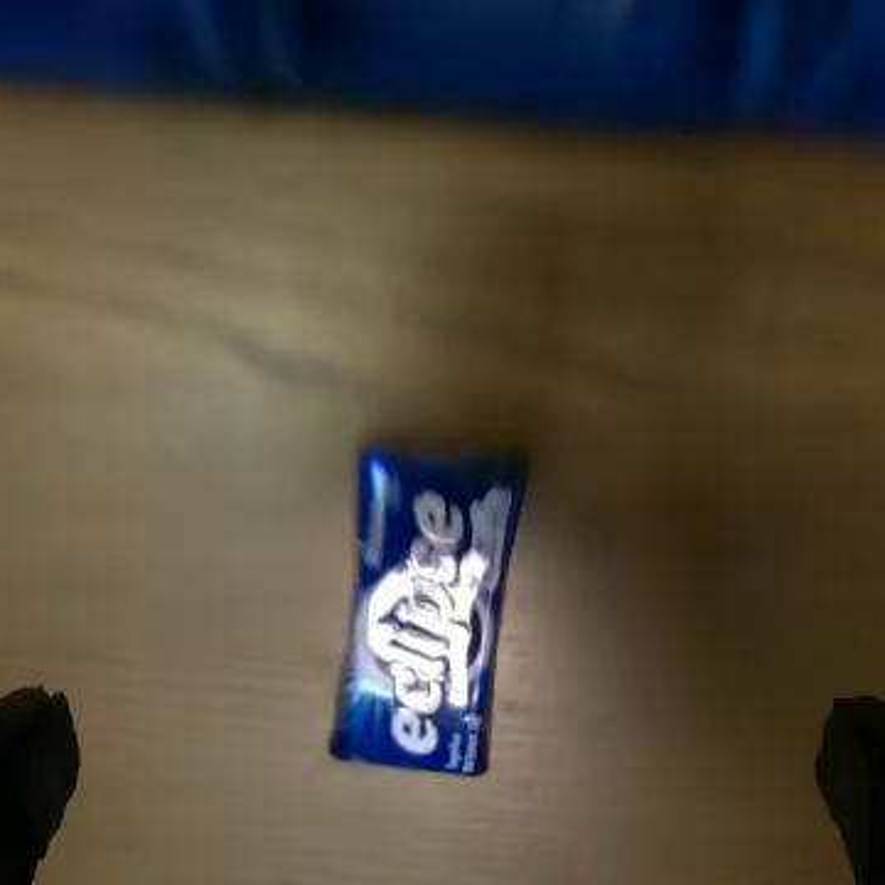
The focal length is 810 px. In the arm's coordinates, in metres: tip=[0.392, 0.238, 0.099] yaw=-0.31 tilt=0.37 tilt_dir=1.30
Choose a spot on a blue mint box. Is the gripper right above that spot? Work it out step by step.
Blue mint box: pixel (441, 502)
Spot straight below the gripper: (466, 537)
Gap right in the image ≈ -0.006 m
Gap up in the image ≈ 0.008 m
Image right, in the arm's axes = (cos(yaw), sin(yaw)) = (cos(-0.31), sin(-0.31)) = (0.952, -0.305)
Image up, in the arm's axes = (-sin(yaw), cos(yaw)) = (0.305, 0.952)
Move = gap right * image right + gap up * image up = -0.006 * (0.952, -0.305) + 0.008 * (0.305, 0.952) = (-0.003, 0.009) m
Goal = tip + move = (0.392, 0.238) + (-0.003, 0.009) = (0.389, 0.247) m
Length of the move = sqrt((-0.003)^2 + 0.009^2) = 0.009 m
Lined up (within 0.02 m)? 0.009 < 0.02, so yes
